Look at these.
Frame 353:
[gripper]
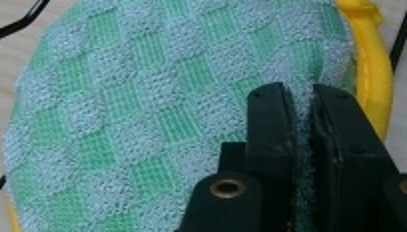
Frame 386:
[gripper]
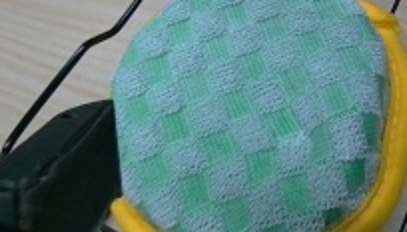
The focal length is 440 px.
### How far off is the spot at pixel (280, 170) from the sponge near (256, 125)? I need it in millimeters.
18

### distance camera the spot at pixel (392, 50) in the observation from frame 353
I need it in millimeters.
174

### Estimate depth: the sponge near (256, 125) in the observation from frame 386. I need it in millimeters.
142

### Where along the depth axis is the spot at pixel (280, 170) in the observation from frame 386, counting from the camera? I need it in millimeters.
133

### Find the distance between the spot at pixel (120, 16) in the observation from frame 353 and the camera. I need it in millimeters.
133

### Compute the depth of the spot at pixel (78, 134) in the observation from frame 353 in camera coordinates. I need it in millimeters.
122

